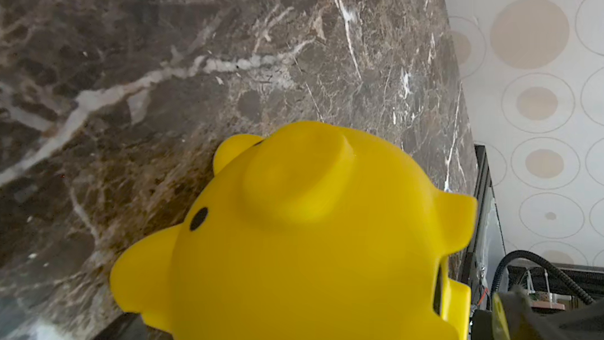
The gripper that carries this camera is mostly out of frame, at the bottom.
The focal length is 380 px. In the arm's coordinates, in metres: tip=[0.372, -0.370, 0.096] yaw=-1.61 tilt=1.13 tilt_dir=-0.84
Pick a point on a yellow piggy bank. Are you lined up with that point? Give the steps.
Yellow piggy bank: at (309, 304)
Going straight down, the gripper lands at: (329, 332)
Offset right in the image ≈ -0.008 m
Offset up in the image ≈ 0.008 m
Image right, in the arm's axes = (cos(yaw), sin(yaw)) = (cos(-1.61), sin(-1.61)) = (-0.039, -0.999)
Image up, in the arm's axes = (-sin(yaw), cos(yaw)) = (0.999, -0.039)
Move = offset right × image right + offset up × image up = -0.008 × (-0.039, -0.999) + 0.008 × (0.999, -0.039) = (0.008, 0.008) m
Goal = tip + move = (0.372, -0.370) + (0.008, 0.008) = (0.380, -0.362) m
Length of the move = √(0.008² + 0.008²) = 0.011 m
Lined up (within 0.02 m)? 0.011 < 0.02, so yes
